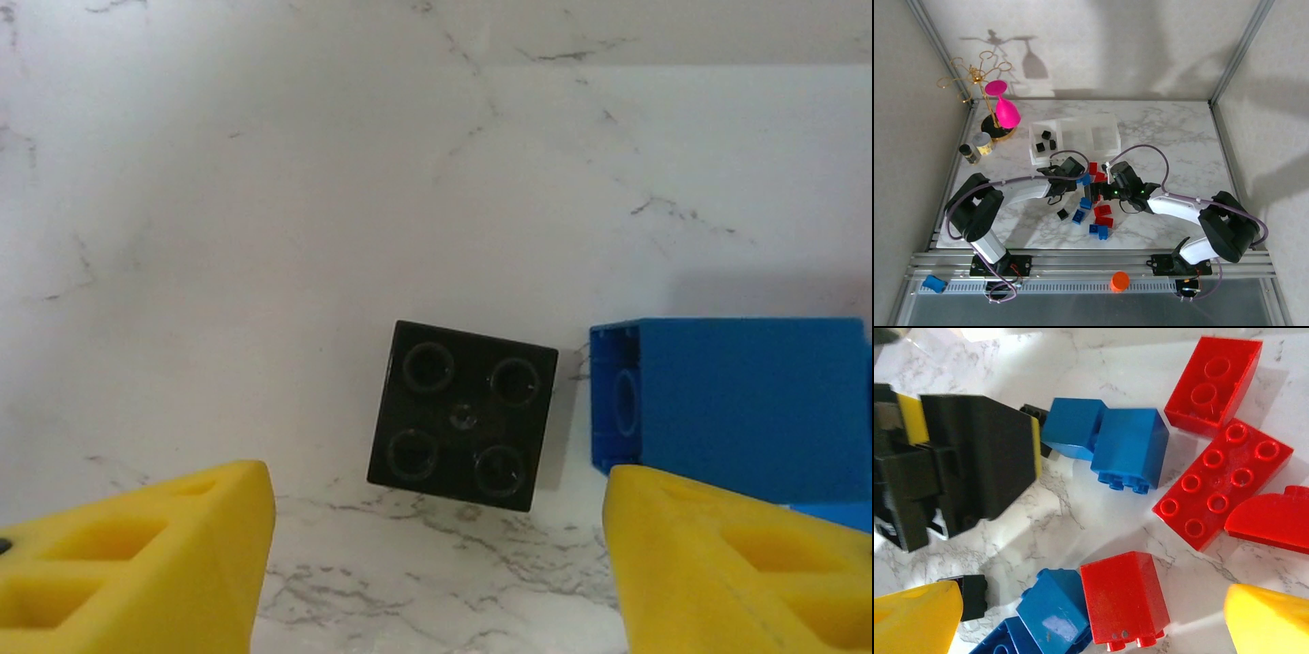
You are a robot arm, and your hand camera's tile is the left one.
gripper lateral delta to the black lego seen at 463,435: 0.4 centimeters to the right.
the black lego seen at 463,435 camera depth: 10.0 centimeters.
